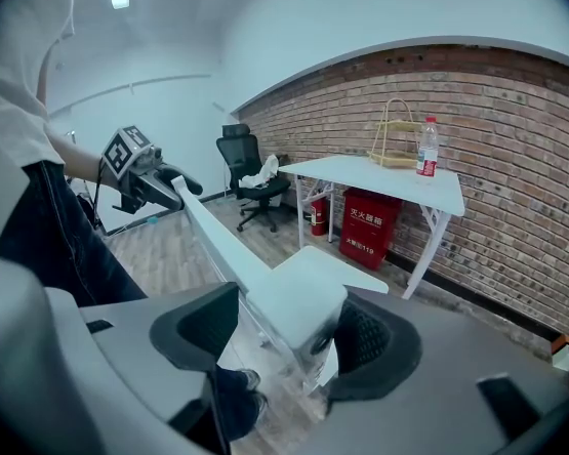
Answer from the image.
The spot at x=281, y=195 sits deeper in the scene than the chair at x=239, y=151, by 40.4cm.
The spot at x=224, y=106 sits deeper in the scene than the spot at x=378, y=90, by 136.8cm.
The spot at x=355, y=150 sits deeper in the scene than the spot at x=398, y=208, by 18.4cm.
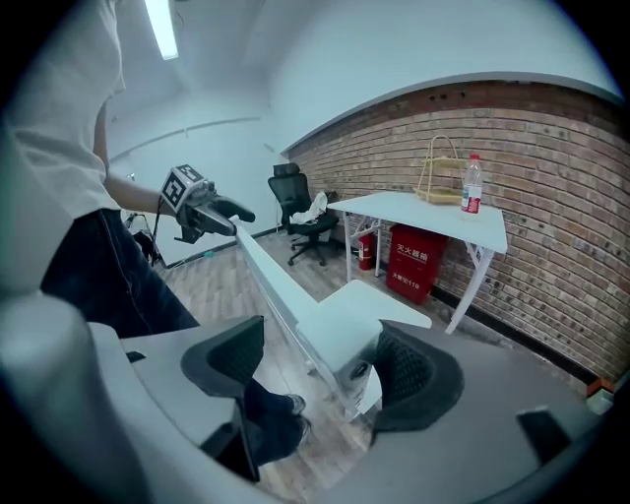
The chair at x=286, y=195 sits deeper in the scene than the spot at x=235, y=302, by 43.7cm.
